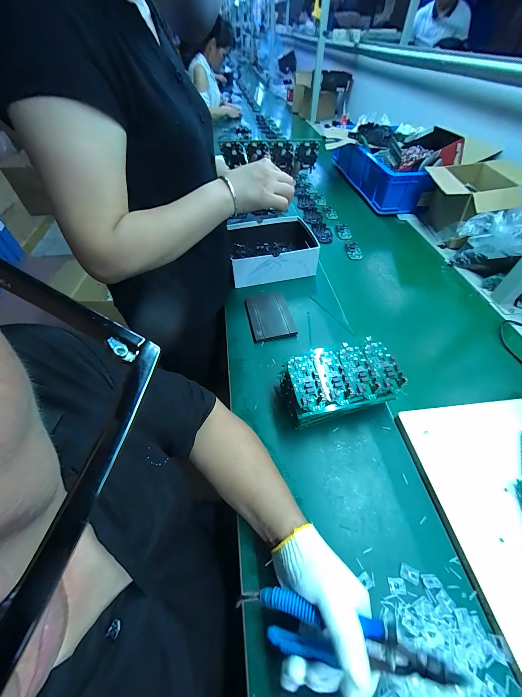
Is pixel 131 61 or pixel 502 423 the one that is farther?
pixel 502 423

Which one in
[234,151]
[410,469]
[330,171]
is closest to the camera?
[410,469]

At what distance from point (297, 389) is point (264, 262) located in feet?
1.246

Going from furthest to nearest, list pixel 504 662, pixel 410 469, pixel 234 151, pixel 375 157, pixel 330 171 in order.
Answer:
pixel 330 171 > pixel 375 157 > pixel 234 151 > pixel 410 469 > pixel 504 662

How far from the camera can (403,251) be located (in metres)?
0.942

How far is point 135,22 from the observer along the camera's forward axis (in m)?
0.326

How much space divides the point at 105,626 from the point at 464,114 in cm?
211.2

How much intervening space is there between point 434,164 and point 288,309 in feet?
2.616

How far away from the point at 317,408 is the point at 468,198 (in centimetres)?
83.1

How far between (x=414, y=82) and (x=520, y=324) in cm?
139.8

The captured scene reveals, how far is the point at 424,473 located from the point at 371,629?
249mm

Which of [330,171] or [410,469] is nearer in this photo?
[410,469]

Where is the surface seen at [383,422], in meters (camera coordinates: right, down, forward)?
(0.223, 0.136, 0.488)

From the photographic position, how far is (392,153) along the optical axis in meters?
0.977

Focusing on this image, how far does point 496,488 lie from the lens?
411 mm

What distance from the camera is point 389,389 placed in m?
0.447

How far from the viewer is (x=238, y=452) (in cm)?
38.9

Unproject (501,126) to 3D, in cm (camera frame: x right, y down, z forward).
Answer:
(112.2, -103.4, 124.5)

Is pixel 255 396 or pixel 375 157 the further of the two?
pixel 375 157

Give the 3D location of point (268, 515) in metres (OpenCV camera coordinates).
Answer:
(0.010, 0.214, 0.344)

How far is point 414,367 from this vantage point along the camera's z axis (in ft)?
2.982

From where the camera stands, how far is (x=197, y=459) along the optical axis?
1.334 feet

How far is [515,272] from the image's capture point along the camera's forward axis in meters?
0.671
